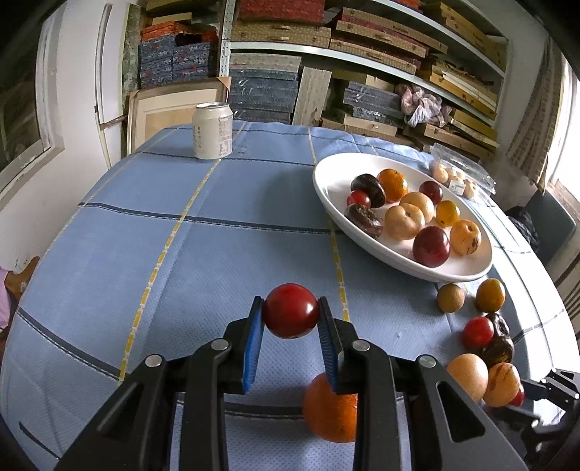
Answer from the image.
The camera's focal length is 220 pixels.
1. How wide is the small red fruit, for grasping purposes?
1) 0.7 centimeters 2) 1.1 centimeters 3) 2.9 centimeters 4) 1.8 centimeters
3
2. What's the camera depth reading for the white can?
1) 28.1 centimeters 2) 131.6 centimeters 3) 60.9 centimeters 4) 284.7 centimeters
1
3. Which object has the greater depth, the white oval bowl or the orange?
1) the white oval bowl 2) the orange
1
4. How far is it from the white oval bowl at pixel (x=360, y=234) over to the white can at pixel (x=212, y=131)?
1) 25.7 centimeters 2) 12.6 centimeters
1
